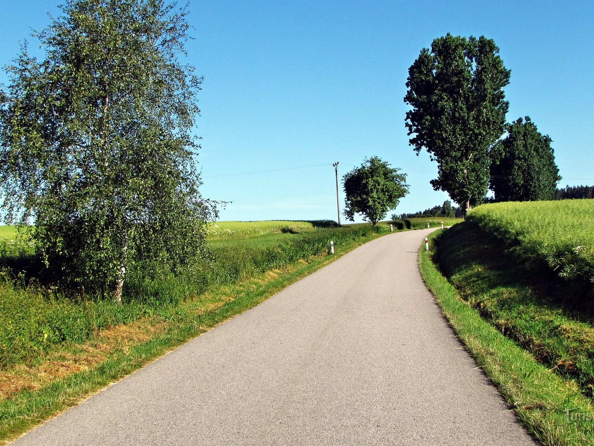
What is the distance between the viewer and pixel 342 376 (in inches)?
265

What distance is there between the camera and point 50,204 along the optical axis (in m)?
11.7

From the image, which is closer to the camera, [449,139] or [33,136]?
[33,136]

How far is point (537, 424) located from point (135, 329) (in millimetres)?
8466

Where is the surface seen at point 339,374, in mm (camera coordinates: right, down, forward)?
(599, 2109, 6870)

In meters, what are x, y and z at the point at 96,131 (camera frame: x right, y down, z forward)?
(-4.97, -2.28, 12.24)

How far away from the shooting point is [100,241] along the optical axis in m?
11.9

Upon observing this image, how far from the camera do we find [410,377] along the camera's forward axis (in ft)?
21.6

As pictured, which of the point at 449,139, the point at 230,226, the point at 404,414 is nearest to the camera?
the point at 404,414

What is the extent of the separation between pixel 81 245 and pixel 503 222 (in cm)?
1594

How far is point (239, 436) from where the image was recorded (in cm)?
485

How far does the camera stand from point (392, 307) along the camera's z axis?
12476mm

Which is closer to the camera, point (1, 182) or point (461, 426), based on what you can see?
point (461, 426)

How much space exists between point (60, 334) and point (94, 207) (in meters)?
3.51

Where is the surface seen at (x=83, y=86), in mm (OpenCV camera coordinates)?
(-5106, -3271, 11795)

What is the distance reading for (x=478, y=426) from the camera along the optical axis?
487 cm

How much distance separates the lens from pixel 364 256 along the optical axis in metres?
28.7

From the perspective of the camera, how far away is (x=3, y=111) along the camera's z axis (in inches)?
464

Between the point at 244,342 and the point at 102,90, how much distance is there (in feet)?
24.2

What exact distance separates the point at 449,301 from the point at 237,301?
6.01 metres

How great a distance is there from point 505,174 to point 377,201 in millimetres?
21344

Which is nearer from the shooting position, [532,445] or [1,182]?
[532,445]

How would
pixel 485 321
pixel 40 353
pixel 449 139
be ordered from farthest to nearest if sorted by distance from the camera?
pixel 449 139
pixel 485 321
pixel 40 353
